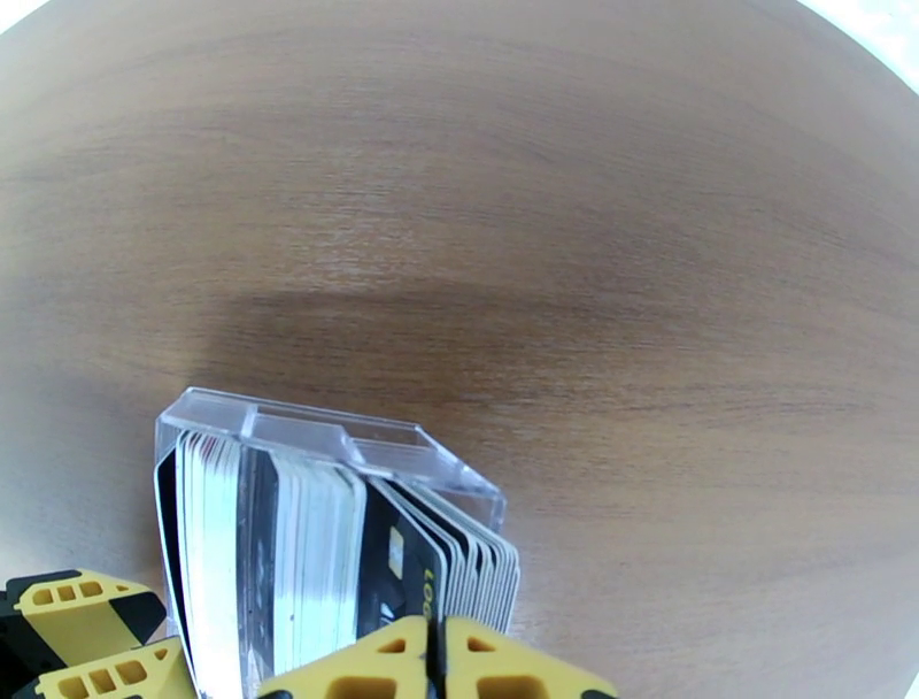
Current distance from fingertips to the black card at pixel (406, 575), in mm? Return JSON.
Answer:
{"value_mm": 16}
